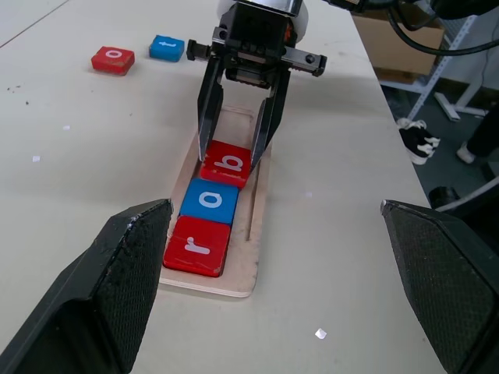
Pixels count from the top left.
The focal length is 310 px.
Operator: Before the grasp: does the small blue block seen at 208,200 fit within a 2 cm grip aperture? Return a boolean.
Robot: False
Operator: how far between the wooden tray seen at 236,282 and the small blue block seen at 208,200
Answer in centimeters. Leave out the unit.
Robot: 5
